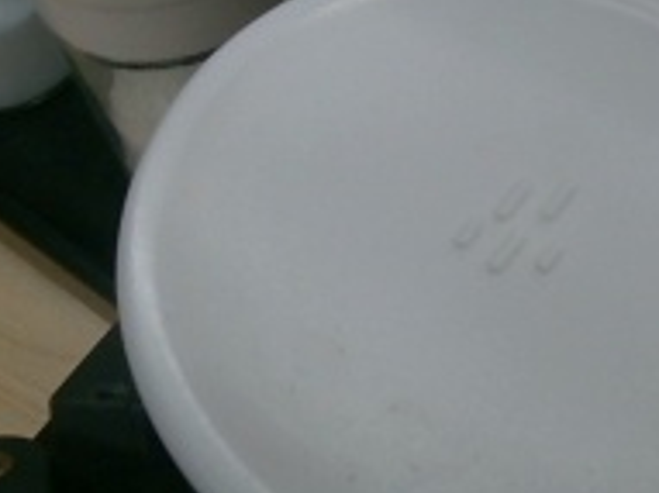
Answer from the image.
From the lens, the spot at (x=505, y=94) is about 0.08 metres away.
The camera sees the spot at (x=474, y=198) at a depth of 0.07 metres.
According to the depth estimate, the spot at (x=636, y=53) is 0.08 metres from the camera.
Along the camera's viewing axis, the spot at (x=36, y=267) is 0.25 metres out.
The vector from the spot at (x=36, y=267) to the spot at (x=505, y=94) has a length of 0.21 metres.
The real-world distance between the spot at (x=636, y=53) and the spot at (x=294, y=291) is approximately 0.04 metres.
